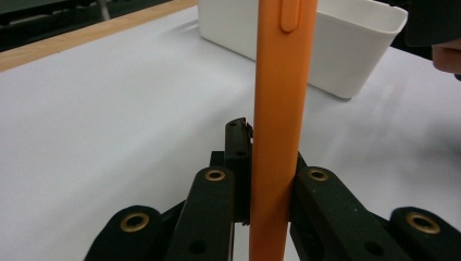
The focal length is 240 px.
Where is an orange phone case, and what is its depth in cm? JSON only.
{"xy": [287, 15], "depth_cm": 5.7}
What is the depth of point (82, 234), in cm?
17.3
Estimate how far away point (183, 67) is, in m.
0.33
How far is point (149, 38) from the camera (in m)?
0.39
